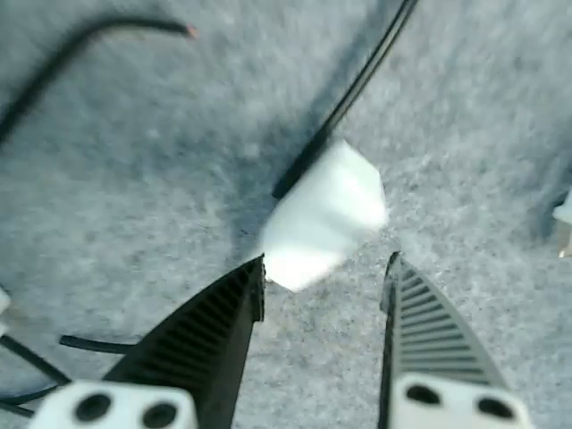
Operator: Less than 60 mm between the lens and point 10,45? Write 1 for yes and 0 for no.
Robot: 0
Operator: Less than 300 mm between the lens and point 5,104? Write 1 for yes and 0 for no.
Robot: 1
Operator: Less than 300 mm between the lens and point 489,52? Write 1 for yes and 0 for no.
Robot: 1
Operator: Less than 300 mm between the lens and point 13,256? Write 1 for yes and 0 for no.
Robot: 1
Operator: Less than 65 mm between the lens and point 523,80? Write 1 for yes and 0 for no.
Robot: 0
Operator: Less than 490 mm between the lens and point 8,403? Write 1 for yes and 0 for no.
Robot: 1
